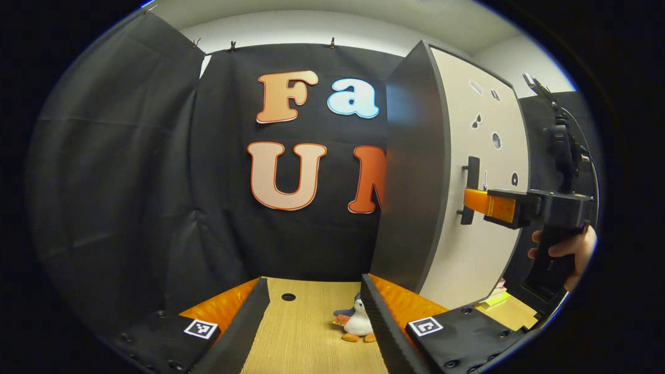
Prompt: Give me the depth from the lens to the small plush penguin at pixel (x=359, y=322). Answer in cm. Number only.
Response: 42.5

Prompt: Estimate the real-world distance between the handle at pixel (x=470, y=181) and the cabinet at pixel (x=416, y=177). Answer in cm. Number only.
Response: 16.2

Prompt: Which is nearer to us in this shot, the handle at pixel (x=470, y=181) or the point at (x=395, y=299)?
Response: point at (x=395, y=299)

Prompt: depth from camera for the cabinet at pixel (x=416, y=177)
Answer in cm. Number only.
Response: 45.5

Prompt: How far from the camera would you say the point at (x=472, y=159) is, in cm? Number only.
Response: 29.8

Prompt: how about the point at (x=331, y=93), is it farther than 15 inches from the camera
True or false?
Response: true

